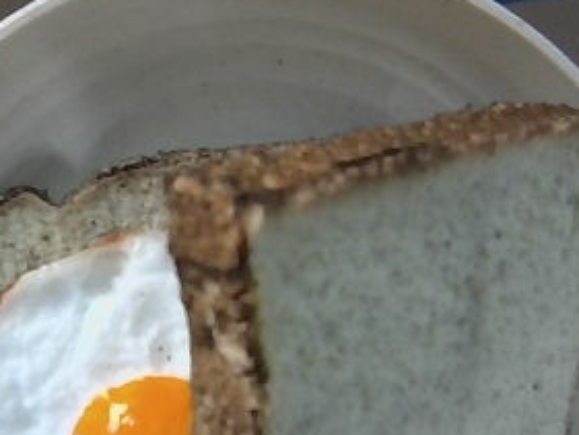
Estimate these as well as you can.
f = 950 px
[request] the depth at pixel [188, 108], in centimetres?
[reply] Its depth is about 21.7 cm.
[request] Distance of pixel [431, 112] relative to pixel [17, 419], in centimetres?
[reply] They're about 11.6 cm apart.
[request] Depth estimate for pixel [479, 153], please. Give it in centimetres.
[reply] Its depth is about 15.9 cm.
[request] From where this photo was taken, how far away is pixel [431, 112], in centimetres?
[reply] I'd estimate 22.5 cm.
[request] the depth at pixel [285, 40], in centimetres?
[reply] It's about 21.2 cm away.
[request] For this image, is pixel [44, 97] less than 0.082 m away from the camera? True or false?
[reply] False
